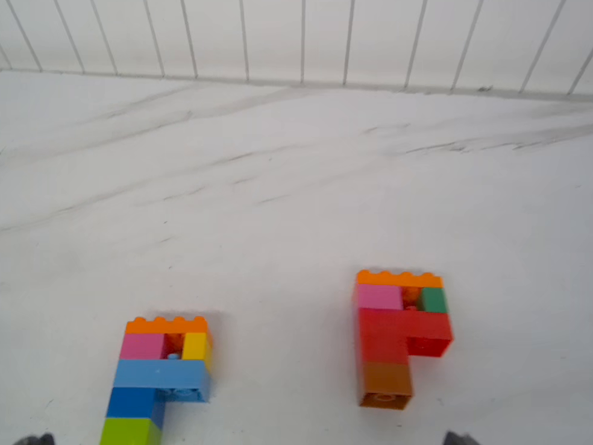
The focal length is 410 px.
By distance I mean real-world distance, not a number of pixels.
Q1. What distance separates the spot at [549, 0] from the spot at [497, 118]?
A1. ~11.4 cm

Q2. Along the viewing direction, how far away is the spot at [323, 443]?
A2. ~28.4 cm

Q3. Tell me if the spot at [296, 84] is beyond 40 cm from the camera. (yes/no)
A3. Yes

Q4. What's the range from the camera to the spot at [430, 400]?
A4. ~30.3 cm

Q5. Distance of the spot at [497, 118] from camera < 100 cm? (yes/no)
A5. Yes

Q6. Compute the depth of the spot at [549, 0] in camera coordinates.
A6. ~45.7 cm

